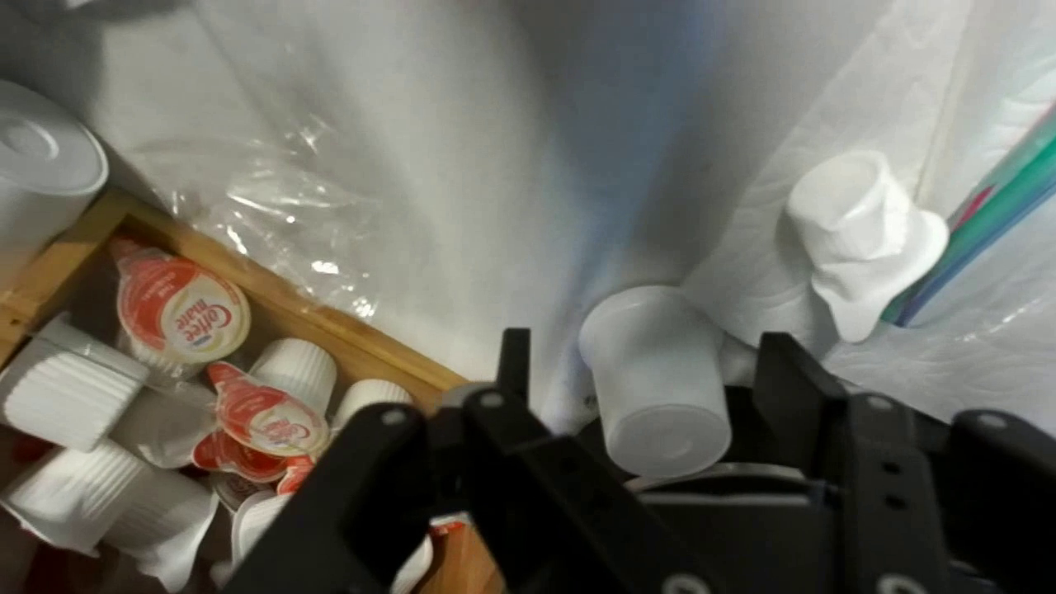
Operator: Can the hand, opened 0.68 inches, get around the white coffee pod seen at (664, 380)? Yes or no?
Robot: No
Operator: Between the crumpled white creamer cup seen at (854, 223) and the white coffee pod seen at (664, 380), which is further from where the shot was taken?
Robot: The white coffee pod
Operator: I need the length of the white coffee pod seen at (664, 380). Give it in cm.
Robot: 6.0 centimeters
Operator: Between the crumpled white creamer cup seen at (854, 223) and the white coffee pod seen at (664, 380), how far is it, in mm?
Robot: 64 millimeters
